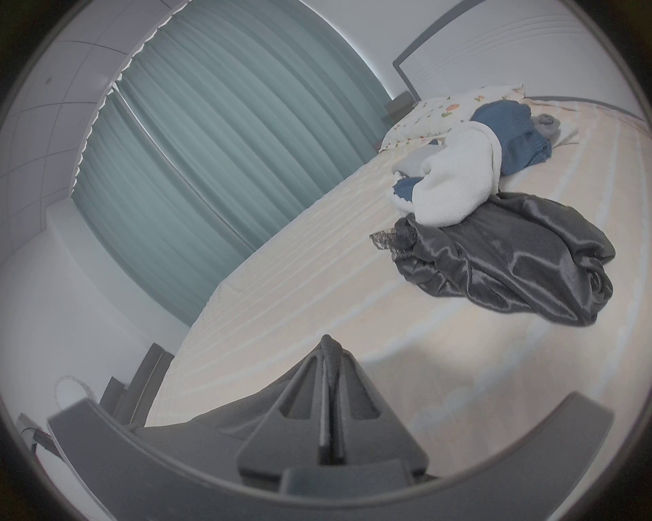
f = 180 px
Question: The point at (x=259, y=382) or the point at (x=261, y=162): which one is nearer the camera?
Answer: The point at (x=259, y=382)

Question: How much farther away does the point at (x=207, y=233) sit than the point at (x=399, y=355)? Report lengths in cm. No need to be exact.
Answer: 125cm

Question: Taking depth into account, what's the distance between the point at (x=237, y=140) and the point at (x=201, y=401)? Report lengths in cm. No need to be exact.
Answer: 153cm

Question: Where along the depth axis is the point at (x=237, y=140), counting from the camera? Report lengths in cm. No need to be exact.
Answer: 109cm

